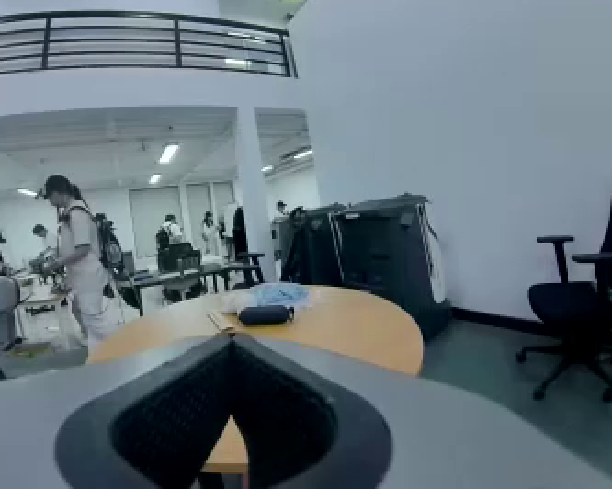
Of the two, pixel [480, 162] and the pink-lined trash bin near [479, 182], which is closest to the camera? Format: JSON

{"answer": null}

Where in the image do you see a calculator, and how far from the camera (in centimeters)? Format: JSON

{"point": null, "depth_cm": null}

